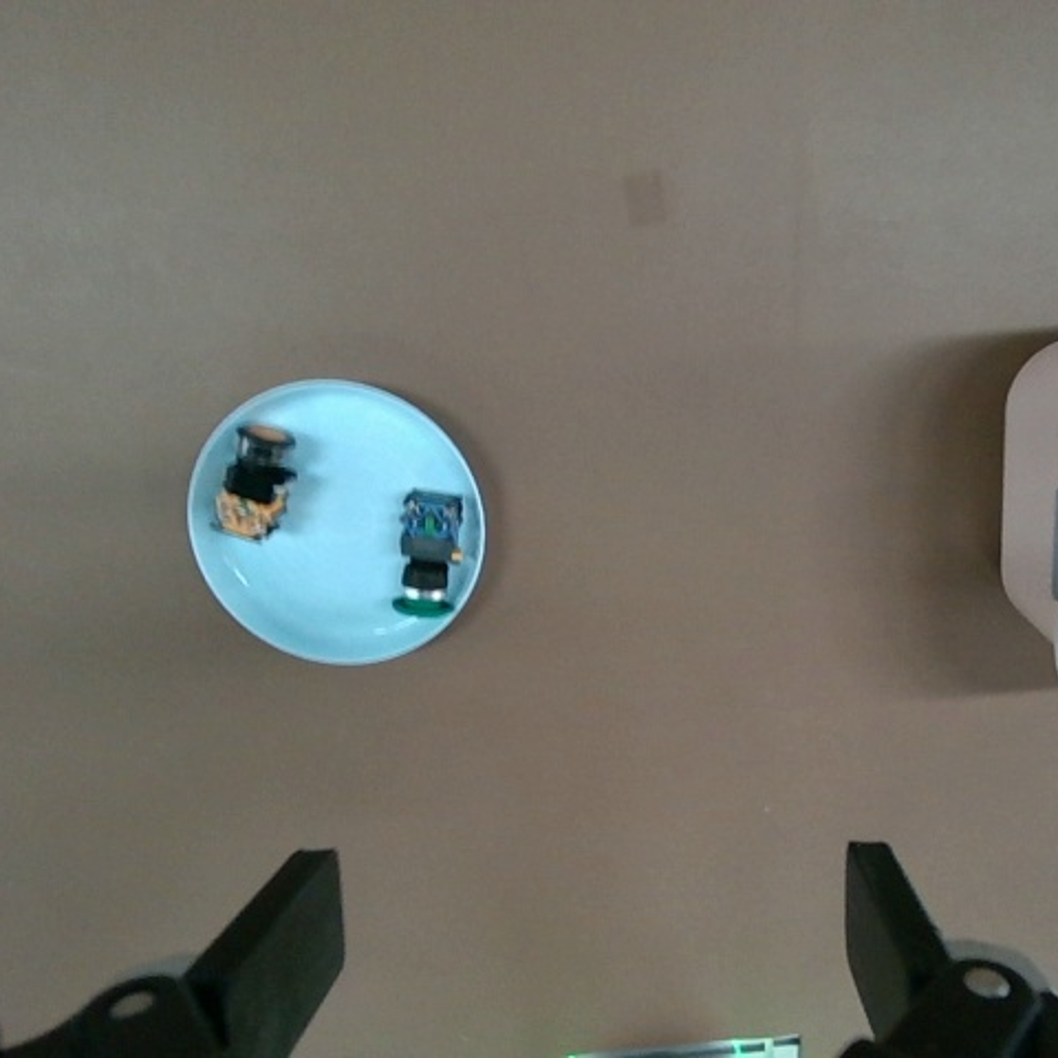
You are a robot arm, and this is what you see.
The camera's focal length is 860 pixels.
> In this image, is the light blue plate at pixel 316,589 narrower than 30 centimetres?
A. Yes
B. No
A
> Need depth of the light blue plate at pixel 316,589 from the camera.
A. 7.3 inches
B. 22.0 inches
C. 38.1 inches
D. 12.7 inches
B
